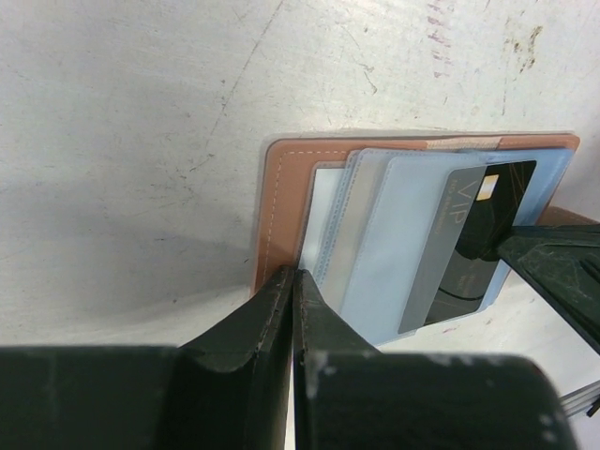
farther of the point at (559, 272) and the point at (166, 163)	point at (559, 272)
depth of the point at (49, 70) (centimetres)	8.8
the point at (389, 225) distance from viewpoint (centimetres)	16.1
